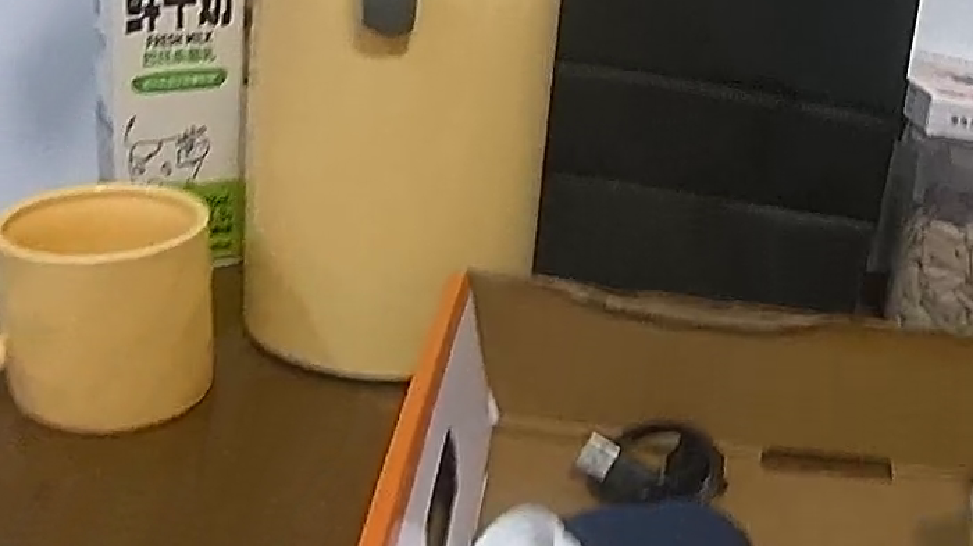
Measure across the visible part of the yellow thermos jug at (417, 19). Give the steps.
Real span ≈ 13.2 cm
Opposite edges: (252, 5), (556, 32)
Apparent span = √((556 - 252)² + (32 - 5)²) = 305 px
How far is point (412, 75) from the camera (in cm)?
40.3
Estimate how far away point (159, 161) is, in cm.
50.8
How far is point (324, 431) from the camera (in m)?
0.415
